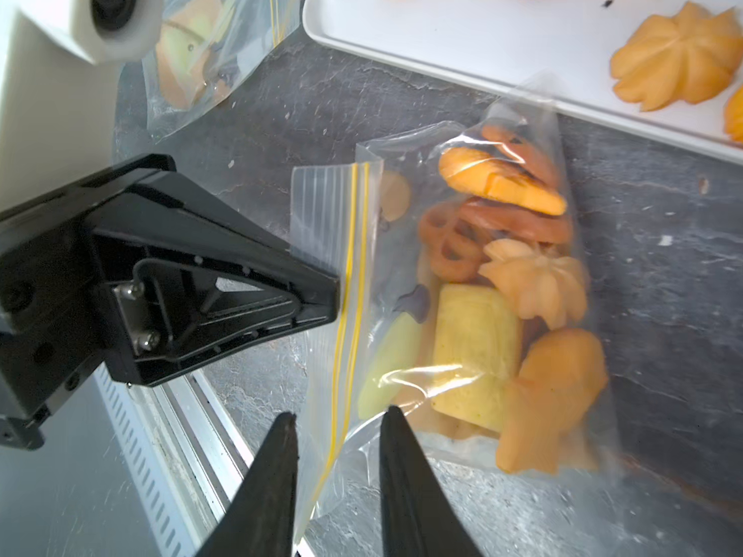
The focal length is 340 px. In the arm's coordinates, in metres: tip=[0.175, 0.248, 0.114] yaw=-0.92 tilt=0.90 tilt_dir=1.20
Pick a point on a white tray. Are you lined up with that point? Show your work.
White tray: pixel (454, 28)
Going straight down, the gripper lands at: (422, 404)
Error right in the image ≈ 0.025 m
Error up in the image ≈ 0.205 m
Image right, in the arm's axes = (cos(yaw), sin(yaw)) = (cos(-0.92), sin(-0.92)) = (0.606, -0.796)
Image up, in the arm's axes = (-sin(yaw), cos(yaw)) = (0.796, 0.606)
Move = error right · image right + error up · image up = 0.025 · (0.606, -0.796) + 0.205 · (0.796, 0.606) = (0.178, 0.104) m
Target = tip + move = (0.175, 0.248) + (0.178, 0.104) = (0.353, 0.352) m
Distance to move = √(0.178² + 0.104²) = 0.206 m
Lined up (within 0.02 m)? 0.206 ≥ 0.02, so no
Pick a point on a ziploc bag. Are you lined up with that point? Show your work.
Ziploc bag: pixel (233, 9)
Going straight down, the gripper lands at: (422, 404)
Error right in the image ≈ -0.191 m
Error up in the image ≈ 0.343 m
Image right, in the arm's axes = (cos(yaw), sin(yaw)) = (cos(-0.92), sin(-0.92)) = (0.606, -0.796)
Image up, in the arm's axes = (-sin(yaw), cos(yaw)) = (0.796, 0.606)
Move = error right · image right + error up · image up = -0.191 · (0.606, -0.796) + 0.343 · (0.796, 0.606) = (0.157, 0.360) m
Target = tip + move = (0.175, 0.248) + (0.157, 0.360) = (0.332, 0.608) m
Distance to move = √(0.157² + 0.360²) = 0.393 m
Lined up (within 0.02 m)? 0.393 ≥ 0.02, so no
